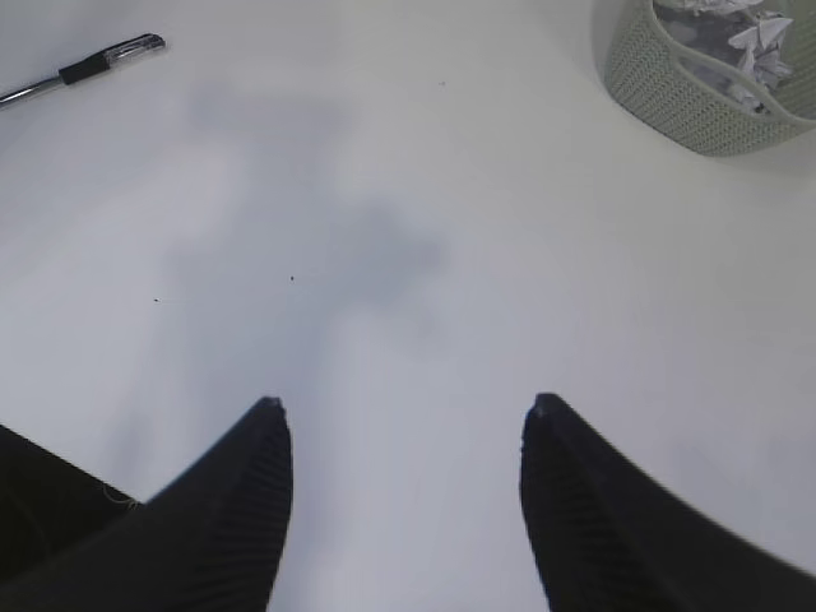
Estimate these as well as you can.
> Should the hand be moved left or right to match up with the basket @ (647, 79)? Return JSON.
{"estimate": "right"}
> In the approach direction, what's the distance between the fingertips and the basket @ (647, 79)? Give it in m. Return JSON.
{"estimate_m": 0.341}
